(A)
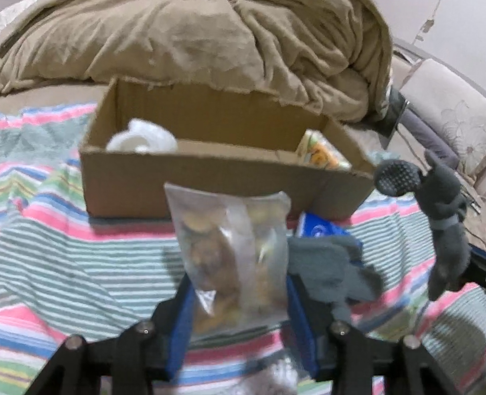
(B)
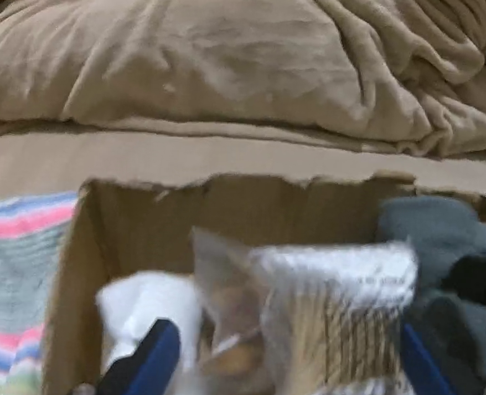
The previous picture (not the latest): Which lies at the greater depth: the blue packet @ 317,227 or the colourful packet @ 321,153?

the colourful packet

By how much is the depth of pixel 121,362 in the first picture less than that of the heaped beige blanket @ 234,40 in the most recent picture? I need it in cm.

28.0 cm

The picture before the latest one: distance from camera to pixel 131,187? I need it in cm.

15.0 cm

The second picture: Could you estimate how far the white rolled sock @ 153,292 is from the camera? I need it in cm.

14.1 cm

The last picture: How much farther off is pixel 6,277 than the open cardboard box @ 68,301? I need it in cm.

6.9 cm

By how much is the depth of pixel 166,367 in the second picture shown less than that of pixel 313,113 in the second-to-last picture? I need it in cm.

18.4 cm

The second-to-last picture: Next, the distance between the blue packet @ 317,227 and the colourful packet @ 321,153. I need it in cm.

8.6 cm

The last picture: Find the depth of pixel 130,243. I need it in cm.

17.0 cm

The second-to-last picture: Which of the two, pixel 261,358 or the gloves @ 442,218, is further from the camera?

pixel 261,358

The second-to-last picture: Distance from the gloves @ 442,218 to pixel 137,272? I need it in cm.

21.1 cm

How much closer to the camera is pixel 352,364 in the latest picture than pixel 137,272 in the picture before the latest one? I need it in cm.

4.4 cm

